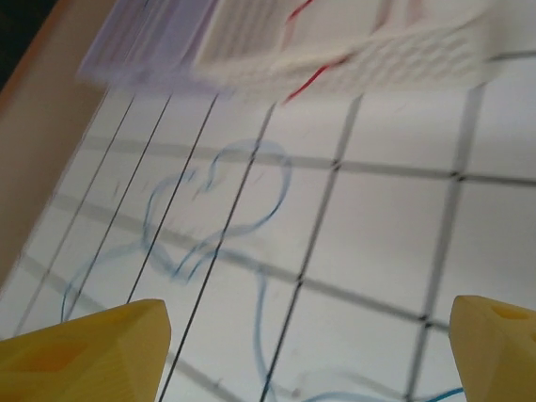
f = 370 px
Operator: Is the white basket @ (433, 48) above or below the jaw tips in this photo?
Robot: above
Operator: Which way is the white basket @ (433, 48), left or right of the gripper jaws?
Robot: right
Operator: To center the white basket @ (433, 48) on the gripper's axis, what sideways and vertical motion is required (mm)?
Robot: right by 85 millimetres, then up by 41 millimetres
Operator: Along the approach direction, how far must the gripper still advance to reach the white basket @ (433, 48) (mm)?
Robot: 190 millimetres
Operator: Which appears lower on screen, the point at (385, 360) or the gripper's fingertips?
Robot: the point at (385, 360)
